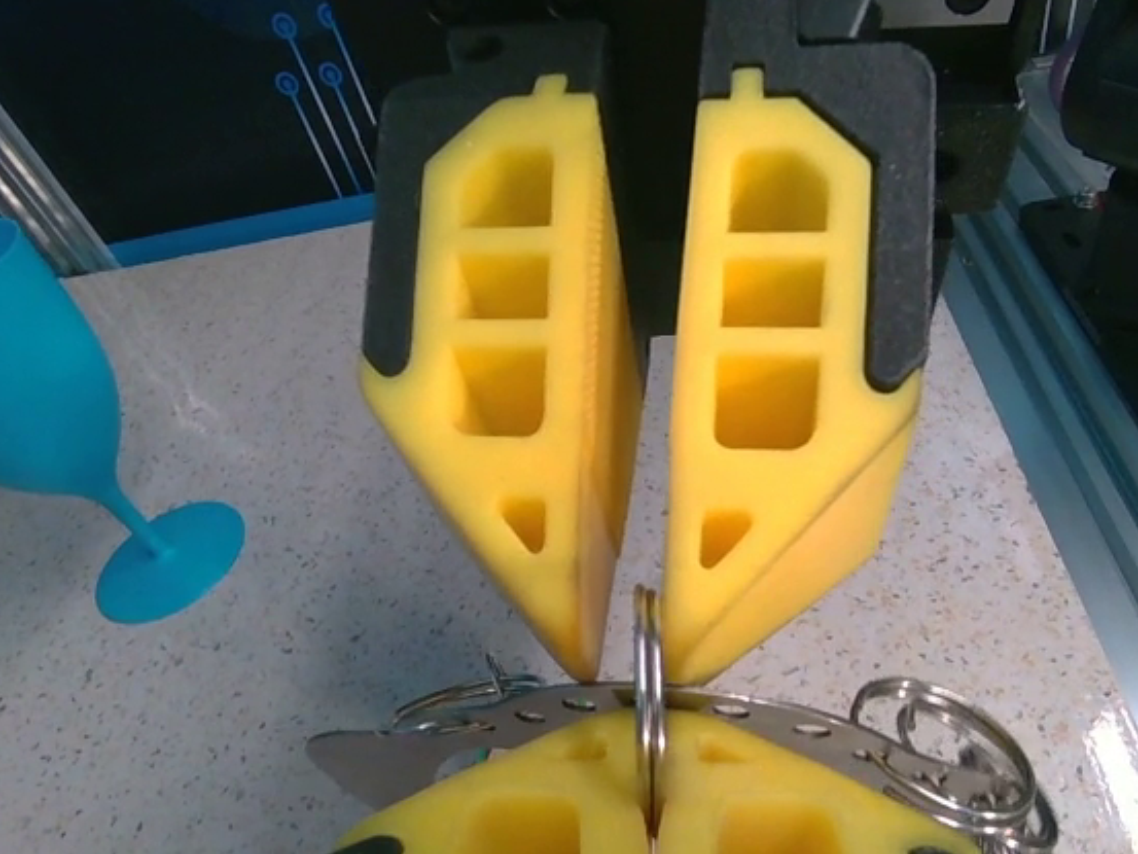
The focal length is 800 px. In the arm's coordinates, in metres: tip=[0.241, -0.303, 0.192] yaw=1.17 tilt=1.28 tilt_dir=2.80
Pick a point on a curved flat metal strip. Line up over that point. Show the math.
Curved flat metal strip: at (544, 710)
Spot straight below the gripper: below the picture
Gap right in the picture ≈ -0.017 m
Gap up in the picture ≈ 0.012 m
Picture right, in the arm's axes = (cos(yaw), sin(yaw)) = (cos(1.17), sin(1.17)) = (0.390, 0.921)
Picture up, in the arm's axes = (-sin(yaw), cos(yaw)) = (-0.921, 0.390)
Move = gap right × picture right + gap up × picture up = -0.017 × (0.390, 0.921) + 0.012 × (-0.921, 0.390) = (-0.018, -0.011) m
New position = tip + move = (0.241, -0.303) + (-0.018, -0.011) = (0.223, -0.314) m
Distance to move = √((-0.018)² + (-0.011)²) = 0.021 m
Lined up to begin with (within 0.02 m)? 0.021 ≥ 0.02, so no
